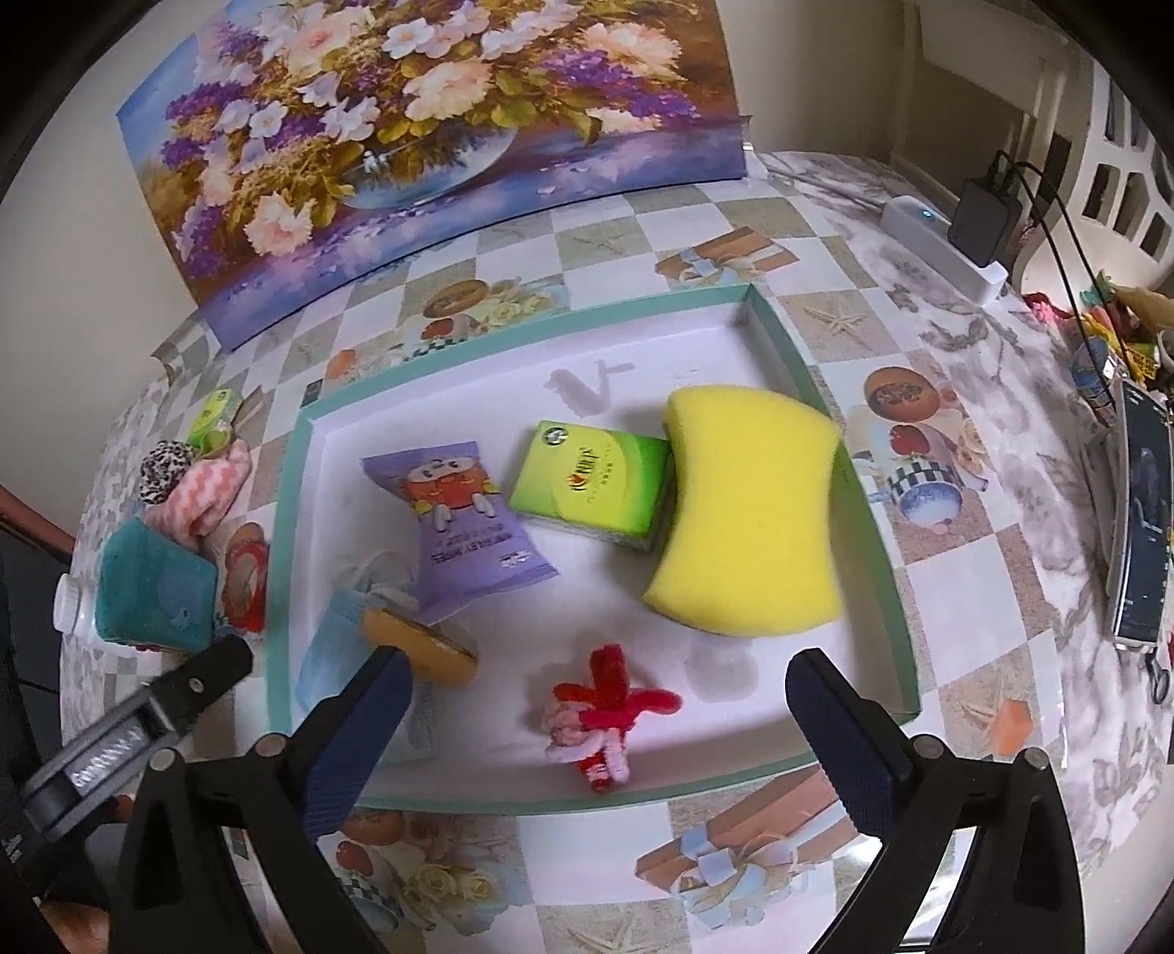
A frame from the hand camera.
Q: How wide do my fingers need to spread to hold the green packet @ (593, 481)? Measure in m.
A: 0.06 meters
Q: Compare the depth of the purple pouch and the flower painting @ (381, 173). Which is farther?
A: The flower painting
Q: Which would the camera see as farther away: the yellow sponge or the green packet @ (593, 481)?
A: The green packet
Q: Depth to the pink cloth @ (205, 508), please. Measure in m.
A: 0.24 meters
